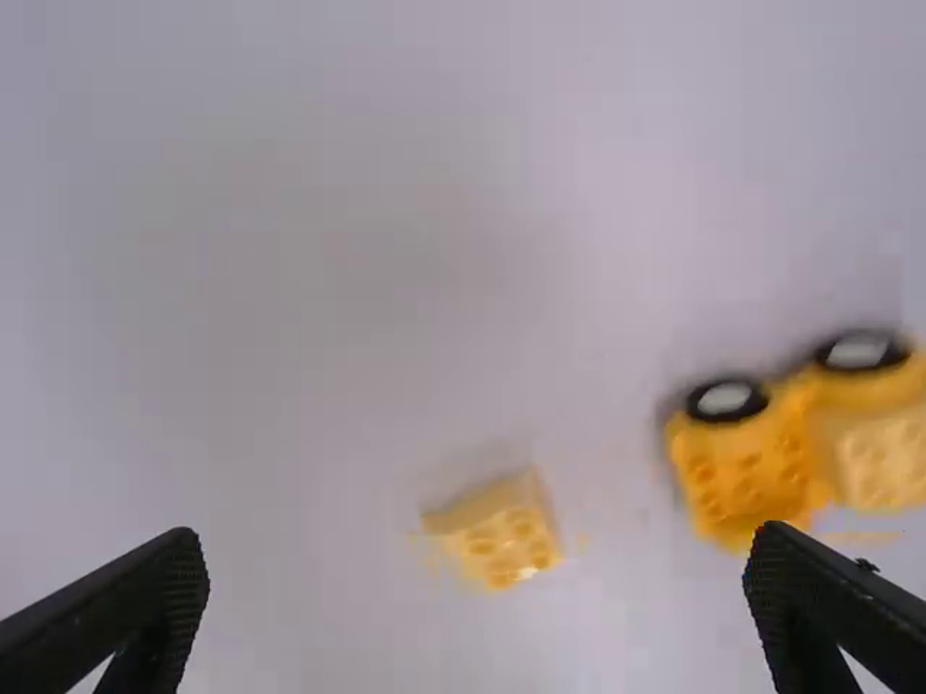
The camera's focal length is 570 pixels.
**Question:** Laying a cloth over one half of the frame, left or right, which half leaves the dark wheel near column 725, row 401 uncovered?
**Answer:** left

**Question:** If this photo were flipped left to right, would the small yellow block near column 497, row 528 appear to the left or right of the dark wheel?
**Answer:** right

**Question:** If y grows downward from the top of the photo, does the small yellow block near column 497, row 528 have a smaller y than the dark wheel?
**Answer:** no

